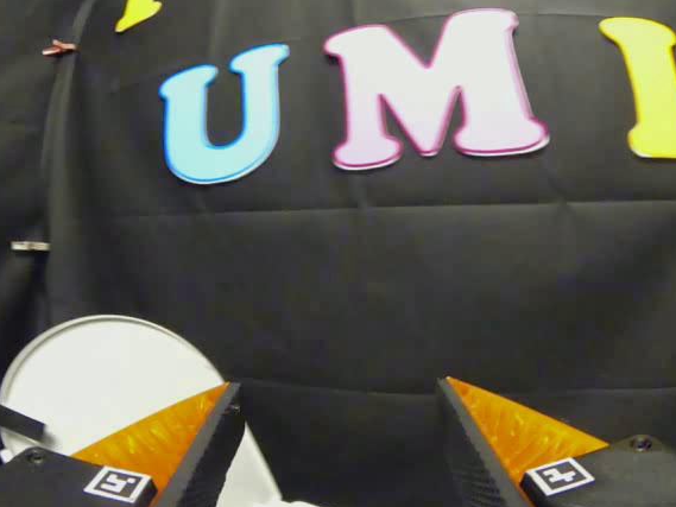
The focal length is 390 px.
From the camera's viewpoint, the farther of the booth wall @ (402, 287) and the surface at (80, 195) is the surface at (80, 195).
The distance separating the surface at (302, 130) and the booth wall @ (402, 287) is roughly 14.9 inches.
In camera coordinates, the surface at (450, 132) has a depth of 23.7 inches.
A string stretched from the surface at (303, 416) to the surface at (456, 315) would measure 14.9 inches.
The camera is separated from the surface at (302, 130) by 27.4 inches.
The distance separating the surface at (588, 78) and the surface at (450, 132) is roughly 11.3 inches.
